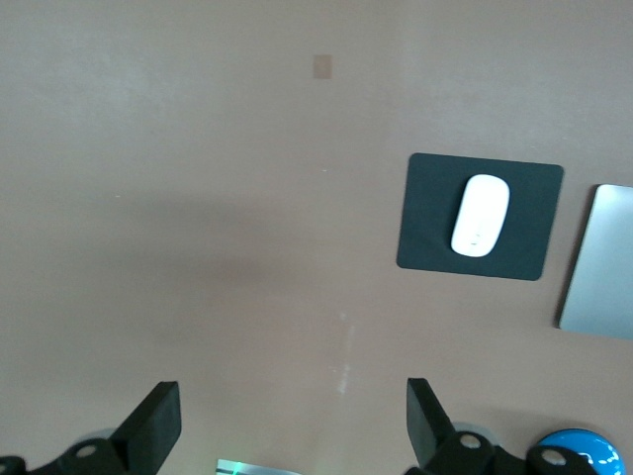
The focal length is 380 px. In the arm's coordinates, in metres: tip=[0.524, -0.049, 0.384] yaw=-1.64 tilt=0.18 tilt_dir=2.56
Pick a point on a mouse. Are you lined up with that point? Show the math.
Mouse: at (480, 222)
Spot straight below the gripper: (336, 219)
Error right in the picture ≈ 0.196 m
Error up in the picture ≈ -0.003 m
Picture right, in the arm's axes = (cos(yaw), sin(yaw)) = (cos(-1.64), sin(-1.64)) = (-0.069, -0.998)
Picture up, in the arm's axes = (-sin(yaw), cos(yaw)) = (0.998, -0.069)
Move = error right × picture right + error up × picture up = 0.196 × (-0.069, -0.998) + (-0.003) × (0.998, -0.069) = (-0.017, -0.195) m
Goal = tip + move = (0.524, -0.049) + (-0.017, -0.195) = (0.507, -0.244) m
Distance to move = √((-0.017)² + (-0.195)²) = 0.196 m
Lined up (within 0.02 m)? 0.196 ≥ 0.02, so no
